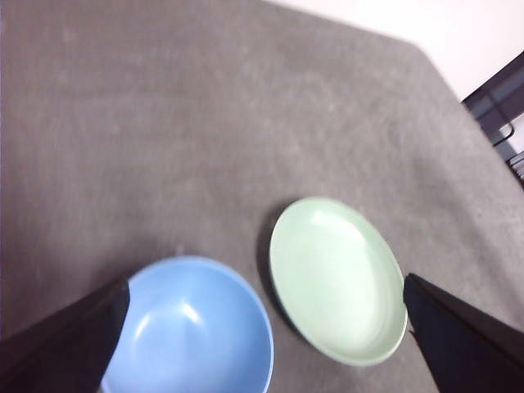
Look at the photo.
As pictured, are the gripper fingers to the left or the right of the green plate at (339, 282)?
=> Left
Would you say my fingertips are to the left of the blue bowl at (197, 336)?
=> No
